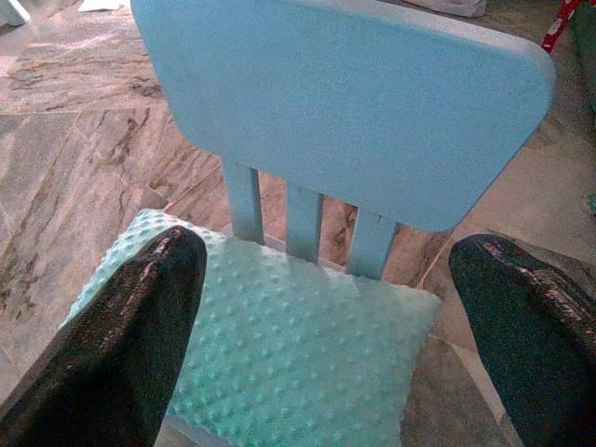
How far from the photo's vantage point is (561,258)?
33.57 inches

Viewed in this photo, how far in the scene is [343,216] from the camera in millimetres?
930

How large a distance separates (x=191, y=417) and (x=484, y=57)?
416mm

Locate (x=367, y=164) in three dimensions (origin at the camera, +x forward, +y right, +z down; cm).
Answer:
(33.7, 6.2, -5.2)

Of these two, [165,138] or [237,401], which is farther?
[165,138]

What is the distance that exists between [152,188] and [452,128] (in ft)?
2.998

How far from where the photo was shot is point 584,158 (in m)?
0.987

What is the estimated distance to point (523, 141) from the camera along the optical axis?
25.6 cm

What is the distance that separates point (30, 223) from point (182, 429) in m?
0.832

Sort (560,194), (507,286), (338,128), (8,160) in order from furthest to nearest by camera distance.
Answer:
(8,160), (560,194), (338,128), (507,286)

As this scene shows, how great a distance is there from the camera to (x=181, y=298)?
0.084 meters

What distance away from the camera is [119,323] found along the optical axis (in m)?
0.063

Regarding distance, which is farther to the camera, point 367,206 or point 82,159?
point 82,159

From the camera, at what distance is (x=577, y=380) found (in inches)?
2.55

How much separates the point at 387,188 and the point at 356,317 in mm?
147

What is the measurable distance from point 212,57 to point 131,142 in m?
0.912

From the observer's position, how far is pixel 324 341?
392 mm

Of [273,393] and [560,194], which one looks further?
[560,194]

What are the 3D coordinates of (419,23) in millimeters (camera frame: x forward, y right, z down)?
(238, 78, -127)

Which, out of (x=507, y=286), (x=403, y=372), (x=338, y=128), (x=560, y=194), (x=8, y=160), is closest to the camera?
(x=507, y=286)

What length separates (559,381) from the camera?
6.7cm

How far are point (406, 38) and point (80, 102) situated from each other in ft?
4.329

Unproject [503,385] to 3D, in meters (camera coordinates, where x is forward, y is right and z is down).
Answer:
(0.085, 0.046, 0.037)
